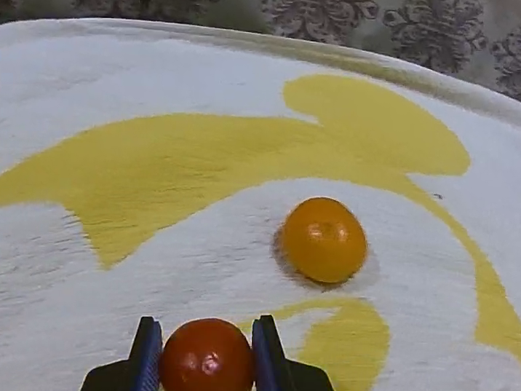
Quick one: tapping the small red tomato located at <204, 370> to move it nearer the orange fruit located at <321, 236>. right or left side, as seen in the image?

Left

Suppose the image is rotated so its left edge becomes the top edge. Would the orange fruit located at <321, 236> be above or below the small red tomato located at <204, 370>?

Below

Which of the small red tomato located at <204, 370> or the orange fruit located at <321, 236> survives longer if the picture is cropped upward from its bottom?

The orange fruit

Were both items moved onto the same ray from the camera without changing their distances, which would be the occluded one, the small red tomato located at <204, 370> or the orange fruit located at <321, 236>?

The orange fruit

